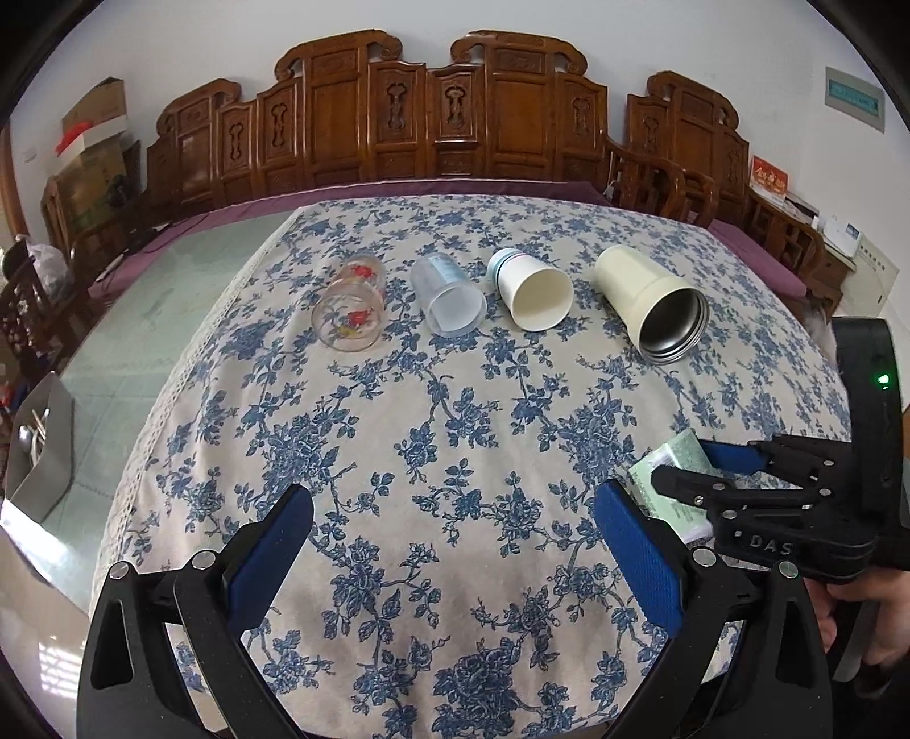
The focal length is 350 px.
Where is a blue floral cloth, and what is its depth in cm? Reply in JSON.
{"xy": [455, 426], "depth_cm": 27.0}
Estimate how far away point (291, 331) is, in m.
0.345
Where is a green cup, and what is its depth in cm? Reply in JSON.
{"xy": [652, 471], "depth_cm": 18.2}
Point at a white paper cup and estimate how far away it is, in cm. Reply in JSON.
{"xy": [532, 289], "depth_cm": 31.8}
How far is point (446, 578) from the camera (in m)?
0.192
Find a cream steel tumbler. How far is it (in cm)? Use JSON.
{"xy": [654, 301], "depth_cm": 27.0}
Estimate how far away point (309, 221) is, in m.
0.570
